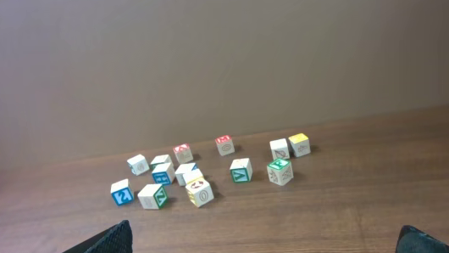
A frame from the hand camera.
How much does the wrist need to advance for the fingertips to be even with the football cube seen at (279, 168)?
11.9 in

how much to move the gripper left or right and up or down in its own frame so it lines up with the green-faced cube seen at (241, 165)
Left 1.6 in; down 6.5 in

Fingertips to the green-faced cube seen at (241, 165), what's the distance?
14.7 in

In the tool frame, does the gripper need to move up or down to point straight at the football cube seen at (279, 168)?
Down

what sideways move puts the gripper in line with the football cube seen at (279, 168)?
Right 0.8 in

